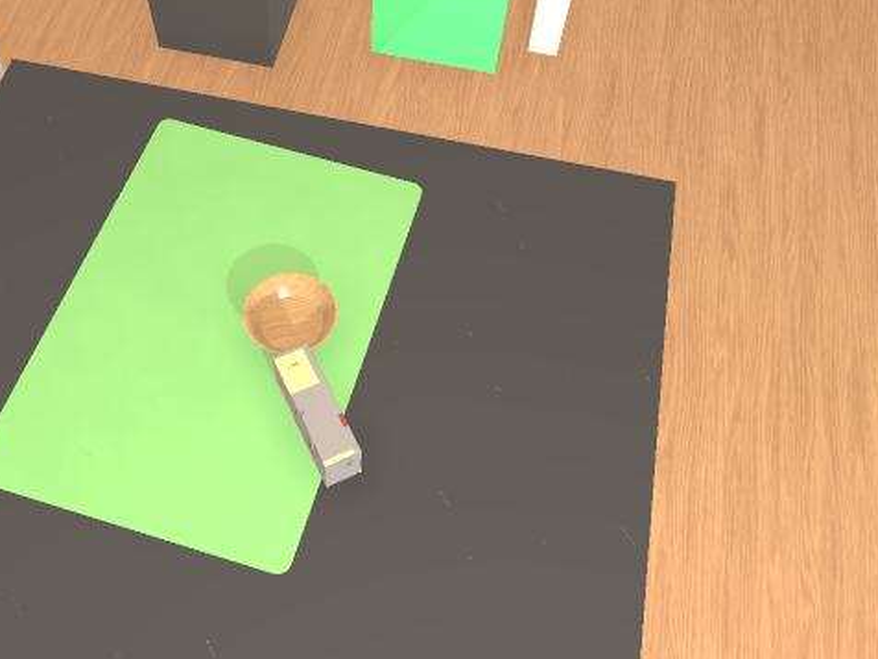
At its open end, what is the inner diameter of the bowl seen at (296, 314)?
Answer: 9.4 centimetres
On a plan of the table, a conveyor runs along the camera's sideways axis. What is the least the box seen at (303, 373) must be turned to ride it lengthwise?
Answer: 62°
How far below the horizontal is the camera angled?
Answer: 61°
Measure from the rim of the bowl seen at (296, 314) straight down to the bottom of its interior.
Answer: 2.2 centimetres
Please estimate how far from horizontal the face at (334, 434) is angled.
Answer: 0°
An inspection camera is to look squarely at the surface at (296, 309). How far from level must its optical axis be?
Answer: 90°
